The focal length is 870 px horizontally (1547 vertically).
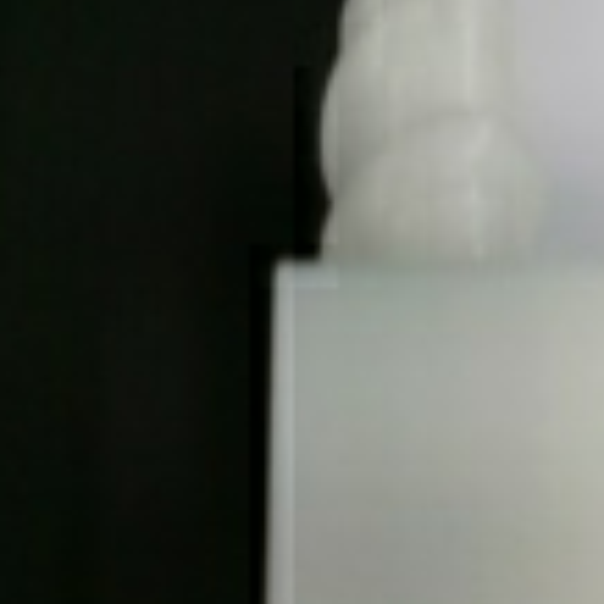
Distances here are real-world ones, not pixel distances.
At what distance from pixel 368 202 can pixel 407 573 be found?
0.081 ft

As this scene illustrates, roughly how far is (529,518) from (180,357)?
50 mm

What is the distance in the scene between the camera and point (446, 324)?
2.95 inches

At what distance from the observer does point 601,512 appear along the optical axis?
0.07 meters

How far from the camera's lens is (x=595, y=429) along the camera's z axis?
0.07 metres

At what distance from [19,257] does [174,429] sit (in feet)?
0.07

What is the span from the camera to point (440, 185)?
8.3 cm

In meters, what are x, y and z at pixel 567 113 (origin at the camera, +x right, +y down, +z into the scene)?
(0.037, -0.015, 0.118)

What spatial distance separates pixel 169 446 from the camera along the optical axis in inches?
4.08

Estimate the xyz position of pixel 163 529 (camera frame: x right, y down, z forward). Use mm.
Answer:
(-16, 14, 101)

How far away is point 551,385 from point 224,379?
45mm

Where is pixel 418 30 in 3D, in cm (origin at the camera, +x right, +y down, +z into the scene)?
(1.2, -1.5, 8.6)

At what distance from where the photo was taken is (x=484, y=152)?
0.08 meters

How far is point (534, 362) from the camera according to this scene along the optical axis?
7.4 cm

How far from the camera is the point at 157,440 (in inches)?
4.09

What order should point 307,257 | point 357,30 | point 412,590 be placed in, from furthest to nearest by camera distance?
point 307,257 → point 357,30 → point 412,590

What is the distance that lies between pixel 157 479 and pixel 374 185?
34 mm

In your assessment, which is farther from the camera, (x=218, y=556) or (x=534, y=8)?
(x=534, y=8)

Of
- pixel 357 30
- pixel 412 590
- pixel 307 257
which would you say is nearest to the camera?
pixel 412 590

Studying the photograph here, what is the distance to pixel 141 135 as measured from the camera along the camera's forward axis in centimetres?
11.5

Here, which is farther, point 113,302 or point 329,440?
point 113,302

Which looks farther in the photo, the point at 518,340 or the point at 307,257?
the point at 307,257
